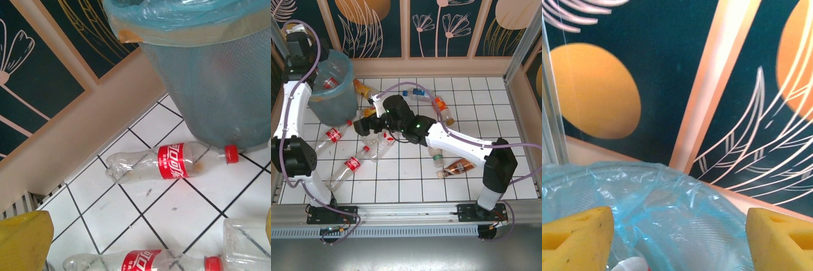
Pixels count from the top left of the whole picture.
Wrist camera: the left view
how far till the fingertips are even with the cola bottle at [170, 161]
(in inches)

9.9 inches from the fingertips.

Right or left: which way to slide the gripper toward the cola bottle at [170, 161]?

Right!

